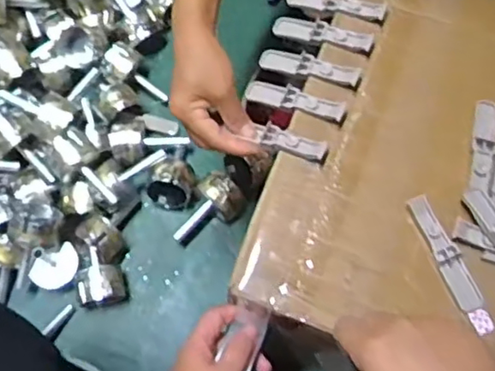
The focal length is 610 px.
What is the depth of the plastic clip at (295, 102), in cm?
57.3
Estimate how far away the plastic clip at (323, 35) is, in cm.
59.7
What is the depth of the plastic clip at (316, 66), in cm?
58.5
